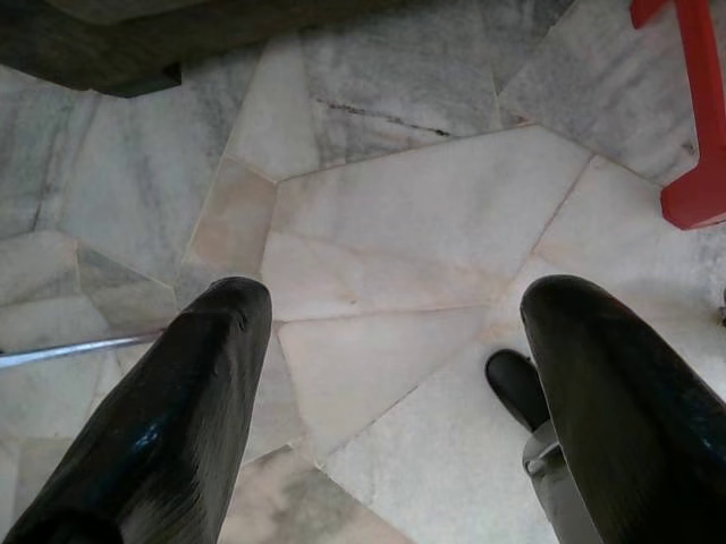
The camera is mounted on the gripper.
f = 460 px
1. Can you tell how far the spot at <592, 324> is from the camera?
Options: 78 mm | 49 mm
78 mm
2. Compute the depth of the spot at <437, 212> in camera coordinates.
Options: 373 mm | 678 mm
678 mm
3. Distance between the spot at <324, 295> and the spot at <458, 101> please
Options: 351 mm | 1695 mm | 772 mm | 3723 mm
351 mm
